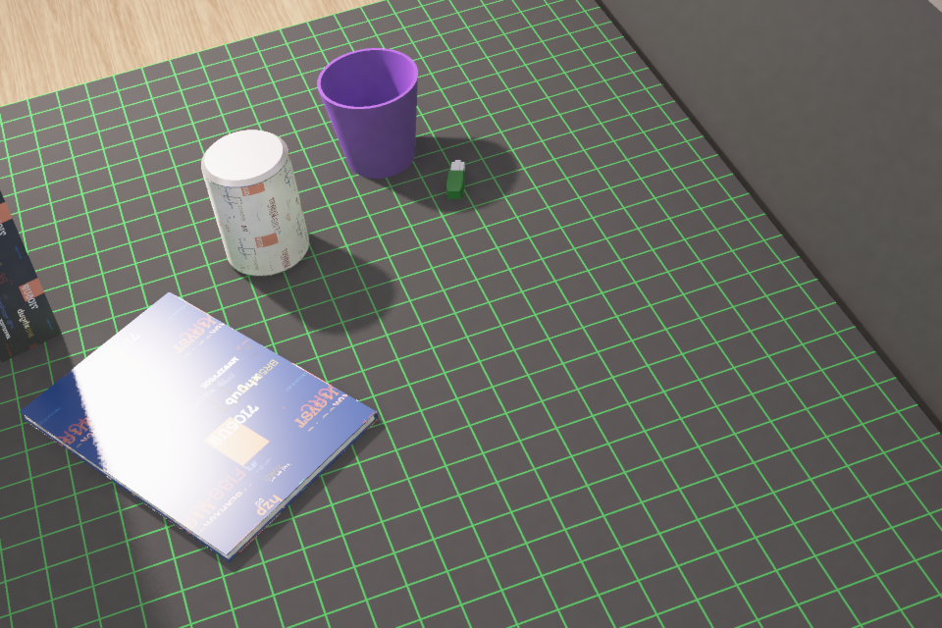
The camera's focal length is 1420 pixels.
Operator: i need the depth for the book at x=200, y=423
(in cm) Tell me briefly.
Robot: Its depth is about 111.4 cm.
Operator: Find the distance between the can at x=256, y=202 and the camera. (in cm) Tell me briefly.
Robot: 117.7 cm from the camera.
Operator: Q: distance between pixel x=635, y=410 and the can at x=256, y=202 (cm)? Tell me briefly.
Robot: The distance is about 35.7 cm.
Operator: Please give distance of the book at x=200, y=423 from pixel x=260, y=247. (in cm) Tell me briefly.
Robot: About 17.6 cm.
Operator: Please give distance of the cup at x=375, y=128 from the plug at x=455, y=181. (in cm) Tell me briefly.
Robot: The distance is about 8.8 cm.
